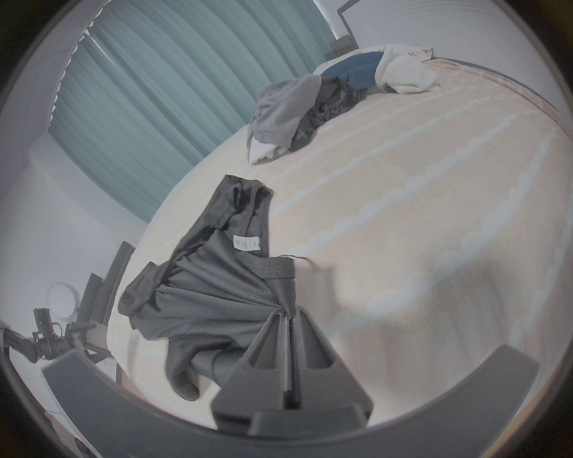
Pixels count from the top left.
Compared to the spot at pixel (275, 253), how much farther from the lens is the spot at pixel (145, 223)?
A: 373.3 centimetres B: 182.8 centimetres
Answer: B
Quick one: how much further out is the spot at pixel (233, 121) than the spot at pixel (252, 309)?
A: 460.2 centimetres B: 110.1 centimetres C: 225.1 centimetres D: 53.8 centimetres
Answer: B
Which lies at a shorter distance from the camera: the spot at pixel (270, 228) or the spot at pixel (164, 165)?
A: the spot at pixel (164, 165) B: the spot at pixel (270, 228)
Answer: B
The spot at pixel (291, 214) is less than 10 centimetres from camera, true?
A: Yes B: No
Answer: B
